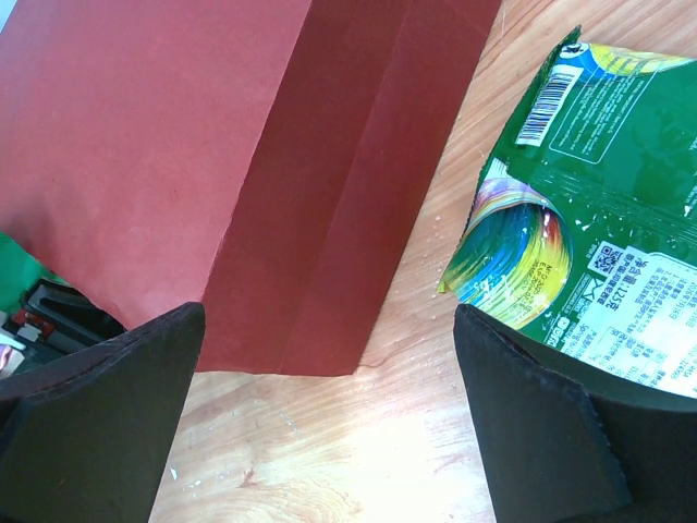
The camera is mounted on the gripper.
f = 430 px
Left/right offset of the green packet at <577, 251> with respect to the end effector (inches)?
Right 3.9 in
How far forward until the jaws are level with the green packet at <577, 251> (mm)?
29 mm
